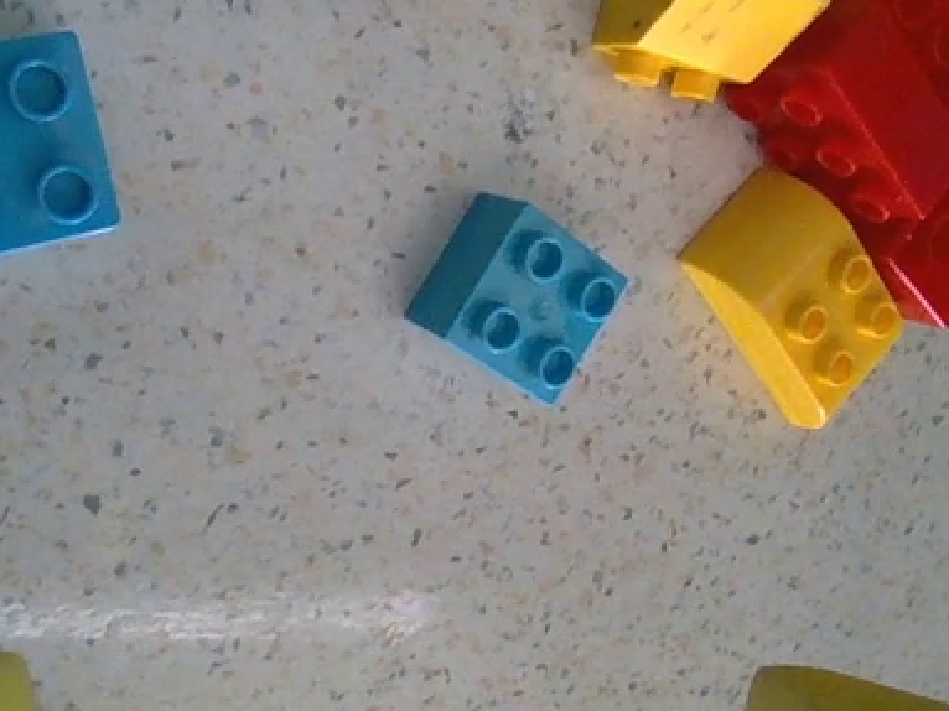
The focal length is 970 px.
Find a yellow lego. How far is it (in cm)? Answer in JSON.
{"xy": [779, 266], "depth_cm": 21.9}
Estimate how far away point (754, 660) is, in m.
0.277
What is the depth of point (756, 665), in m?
0.278
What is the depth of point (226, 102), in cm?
17.9
